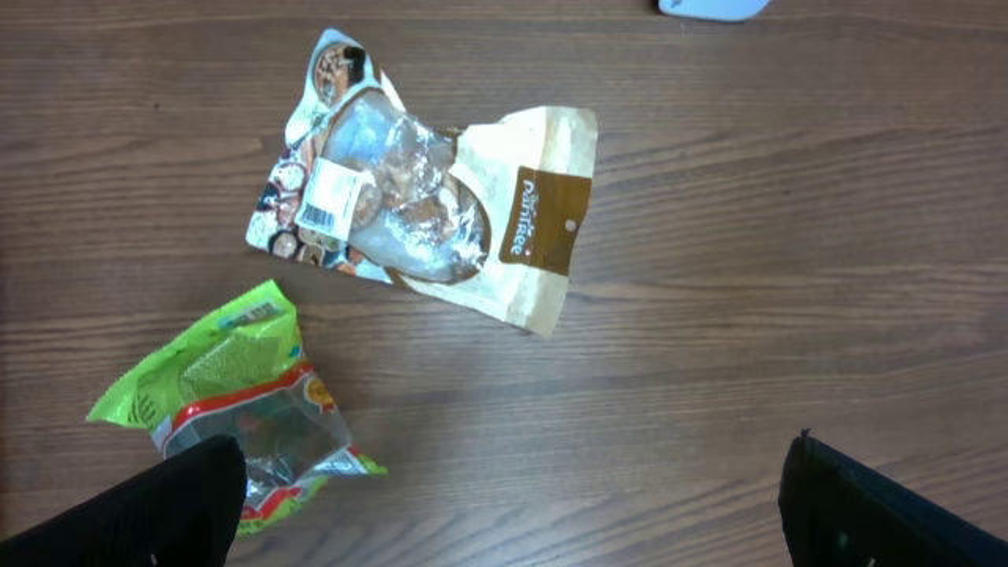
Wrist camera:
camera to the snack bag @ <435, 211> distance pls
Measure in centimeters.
35.5

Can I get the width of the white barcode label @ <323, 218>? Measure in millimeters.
35

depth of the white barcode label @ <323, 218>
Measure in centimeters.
34.3

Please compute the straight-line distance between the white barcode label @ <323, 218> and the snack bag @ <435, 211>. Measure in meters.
0.075

